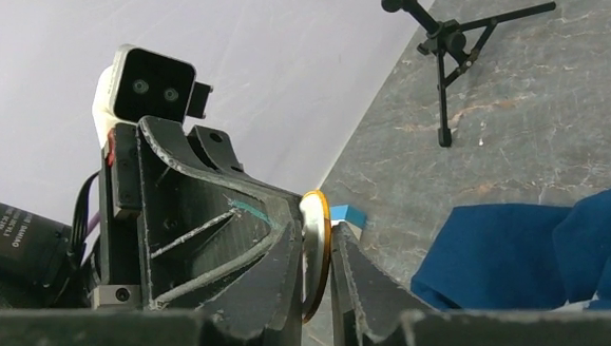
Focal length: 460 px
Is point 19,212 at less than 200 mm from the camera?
No.

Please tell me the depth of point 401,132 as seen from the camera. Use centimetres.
About 59.1 cm.

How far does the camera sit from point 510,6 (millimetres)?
About 542 mm.

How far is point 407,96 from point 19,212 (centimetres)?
About 48.3 cm.

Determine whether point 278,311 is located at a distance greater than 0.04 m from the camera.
Yes.

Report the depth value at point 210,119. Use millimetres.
About 660 mm.

